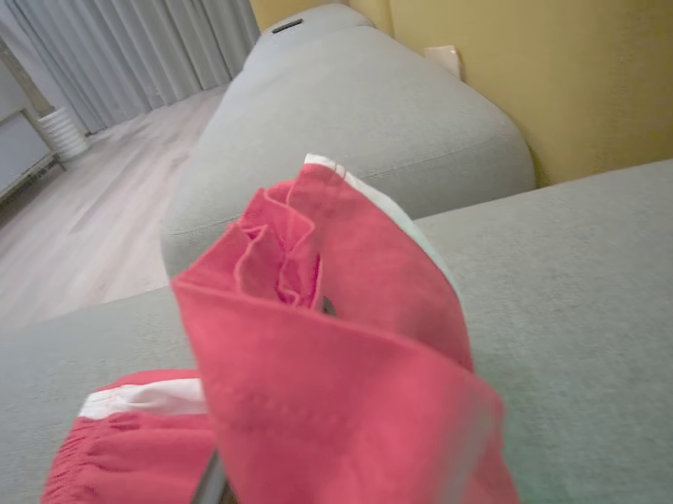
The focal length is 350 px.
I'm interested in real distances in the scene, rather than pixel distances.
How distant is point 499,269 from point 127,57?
12.552 ft

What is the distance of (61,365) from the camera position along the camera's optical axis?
0.262m

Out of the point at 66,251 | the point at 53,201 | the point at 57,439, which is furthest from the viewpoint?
the point at 53,201

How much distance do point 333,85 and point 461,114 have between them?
0.299 meters

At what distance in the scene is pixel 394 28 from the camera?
1.228m

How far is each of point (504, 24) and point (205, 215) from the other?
497 millimetres

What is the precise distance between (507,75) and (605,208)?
1.170 ft

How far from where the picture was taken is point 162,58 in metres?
3.039

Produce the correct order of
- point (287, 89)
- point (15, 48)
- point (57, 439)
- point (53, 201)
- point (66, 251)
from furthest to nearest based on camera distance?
1. point (15, 48)
2. point (53, 201)
3. point (66, 251)
4. point (287, 89)
5. point (57, 439)

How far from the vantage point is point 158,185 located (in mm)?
1638

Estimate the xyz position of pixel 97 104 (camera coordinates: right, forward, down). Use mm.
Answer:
(-2295, 3195, -1431)

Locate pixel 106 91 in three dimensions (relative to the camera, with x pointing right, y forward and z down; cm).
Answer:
(-216.0, 314.3, -152.5)

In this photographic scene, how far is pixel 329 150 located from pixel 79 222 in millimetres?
1630

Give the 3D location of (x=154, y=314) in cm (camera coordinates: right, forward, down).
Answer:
(-16.1, 28.8, 5.5)

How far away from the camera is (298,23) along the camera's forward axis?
5.452 ft

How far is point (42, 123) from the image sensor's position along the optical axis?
244.2 cm

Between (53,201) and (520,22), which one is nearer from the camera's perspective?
(520,22)

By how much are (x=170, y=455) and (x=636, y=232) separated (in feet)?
0.990

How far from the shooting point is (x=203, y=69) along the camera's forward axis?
3.152m

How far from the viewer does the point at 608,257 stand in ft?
0.745

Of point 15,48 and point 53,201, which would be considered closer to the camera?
point 53,201

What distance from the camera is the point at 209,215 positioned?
0.491 m

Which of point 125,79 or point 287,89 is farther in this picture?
point 125,79
